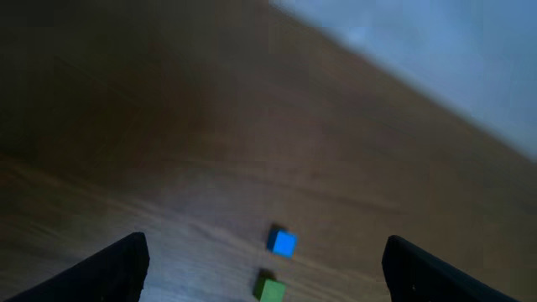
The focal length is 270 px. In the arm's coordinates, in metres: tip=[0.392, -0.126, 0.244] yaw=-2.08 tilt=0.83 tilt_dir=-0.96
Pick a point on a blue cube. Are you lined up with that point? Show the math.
Blue cube: pixel (283, 244)
Spot straight below the gripper: (183, 230)
Offset right in the image: about 0.122 m
Offset up in the image: about -0.015 m
Image right, in the arm's axes = (cos(yaw), sin(yaw)) = (cos(-2.08), sin(-2.08)) = (-0.487, -0.873)
Image up, in the arm's axes = (-sin(yaw), cos(yaw)) = (0.873, -0.487)
Move = offset right * image right + offset up * image up = 0.122 * (-0.487, -0.873) + (-0.015) * (0.873, -0.487) = (-0.073, -0.099) m
New position = tip + move = (0.392, -0.126) + (-0.073, -0.099) = (0.319, -0.225) m
Length of the move = sqrt((-0.073)^2 + (-0.099)^2) = 0.123 m
Lined up (within 0.02 m)? 0.123 >= 0.02, so no
